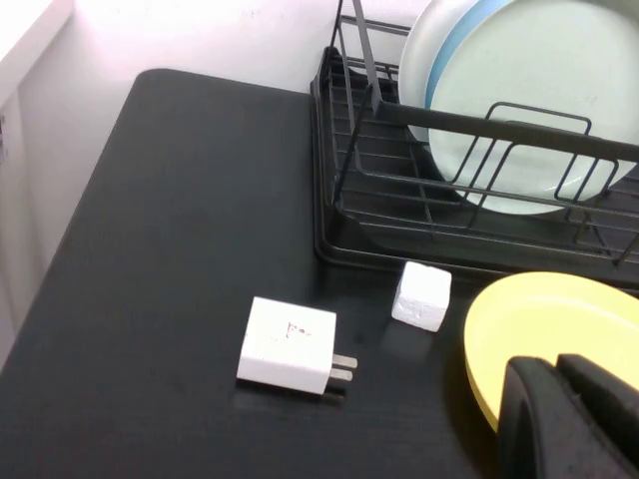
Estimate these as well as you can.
Input: The point at (621, 66) or the point at (146, 444): which one is nearer the camera?
Output: The point at (146, 444)
Input: depth of the point at (277, 339)
No need to be exact. Say it as you would aloud.
Output: Three hundred sixty-one millimetres
Input: The point at (227, 350) further away than the point at (466, 62)?
Output: Nope
Input: Of the point at (21, 429) and the point at (500, 239), which one is farther from the camera?
Output: The point at (500, 239)
